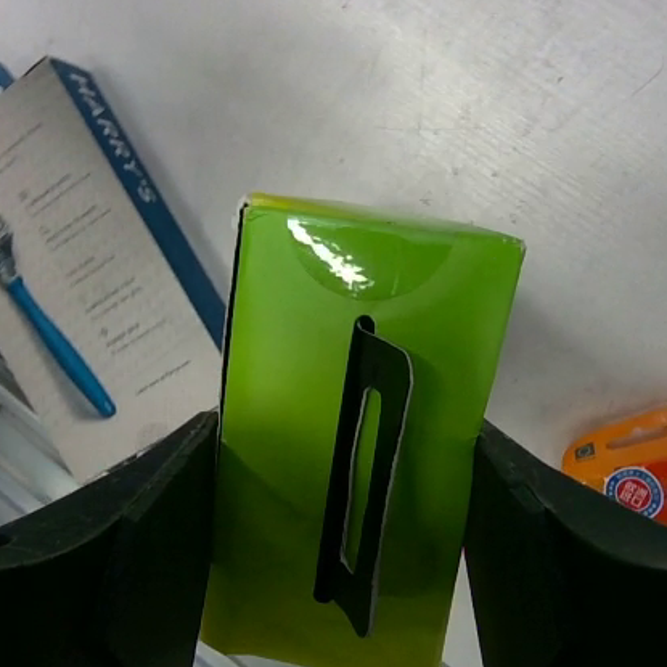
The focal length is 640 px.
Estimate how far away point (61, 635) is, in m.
0.065
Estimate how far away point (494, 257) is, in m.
0.118
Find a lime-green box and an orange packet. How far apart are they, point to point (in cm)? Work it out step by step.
Lime-green box: at (368, 317), depth: about 12.1 cm
Orange packet: at (661, 462), depth: about 28.4 cm
Offset in the image plane: about 15.3 cm
Depth offset = 28.4 - 12.1 = 16.3 cm
Distance = sqrt(offset in the image plane^2 + depth offset^2) = sqrt(15.3^2 + 16.3^2) = 22.4 cm
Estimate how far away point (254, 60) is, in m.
0.312
